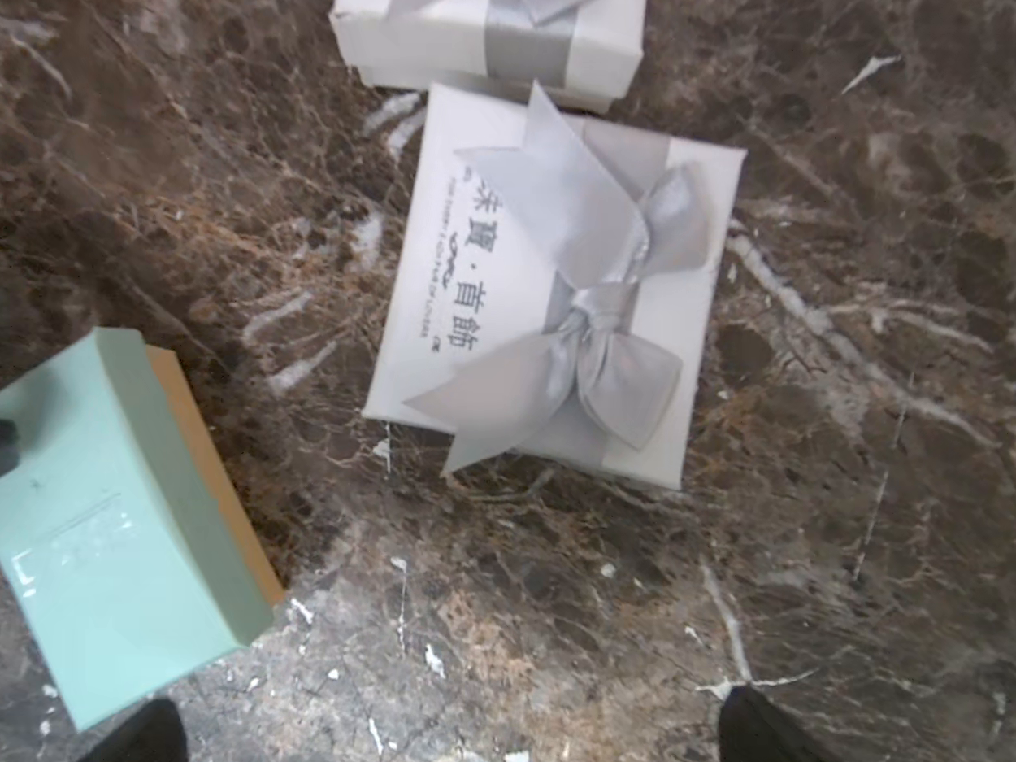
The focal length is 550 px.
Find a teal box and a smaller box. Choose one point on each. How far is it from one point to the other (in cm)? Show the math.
Teal box: pixel (140, 599), depth ≈ 12.9 cm
Smaller box: pixel (471, 40), depth ≈ 13.0 cm
Difference across the image ≈ 14.7 cm
Depth difference = 13.0 - 12.9 = 0.1 cm
Distance = √(difference across the image² + depth difference²) = √(14.7² + 0.1²) = 14.7 cm
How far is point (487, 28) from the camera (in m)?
0.126
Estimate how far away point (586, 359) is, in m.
0.118
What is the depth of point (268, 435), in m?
0.163
